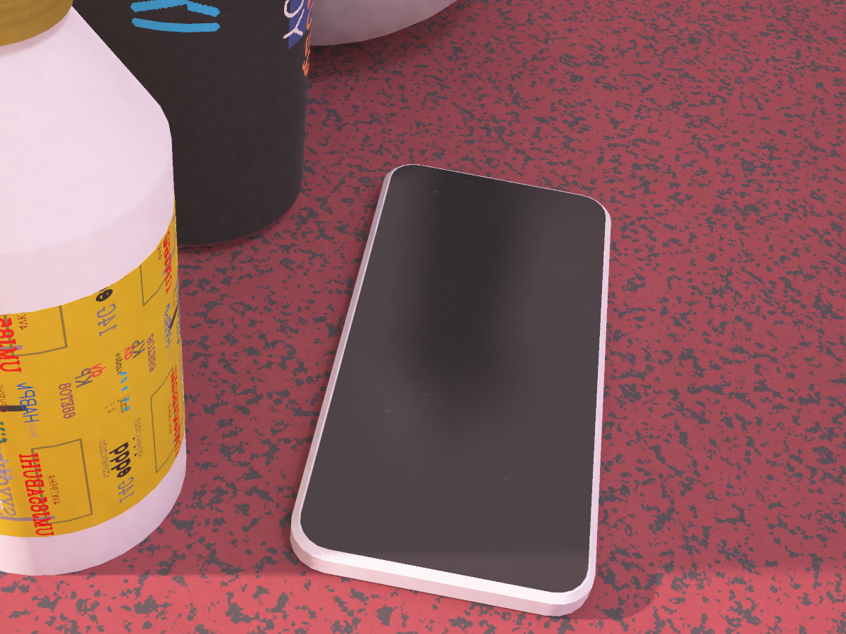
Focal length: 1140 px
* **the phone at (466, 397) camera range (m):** 0.286
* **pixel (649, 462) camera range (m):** 0.289
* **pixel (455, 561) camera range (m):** 0.253
